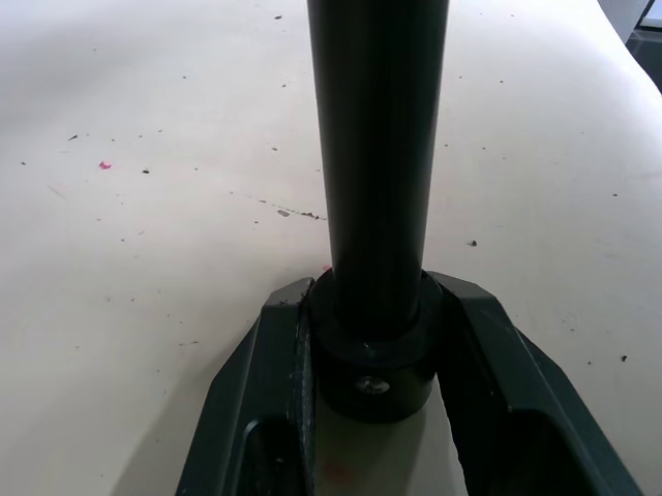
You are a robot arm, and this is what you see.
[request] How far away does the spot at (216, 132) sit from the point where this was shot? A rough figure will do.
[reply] 176 mm.
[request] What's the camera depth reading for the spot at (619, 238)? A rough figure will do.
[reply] 141 mm.
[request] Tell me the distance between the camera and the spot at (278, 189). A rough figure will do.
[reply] 149 mm.
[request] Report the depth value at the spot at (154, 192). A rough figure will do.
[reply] 146 mm.
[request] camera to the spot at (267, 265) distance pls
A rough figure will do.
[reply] 123 mm.
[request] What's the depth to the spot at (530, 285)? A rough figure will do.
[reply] 123 mm.
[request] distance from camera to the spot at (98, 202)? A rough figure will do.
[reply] 142 mm.
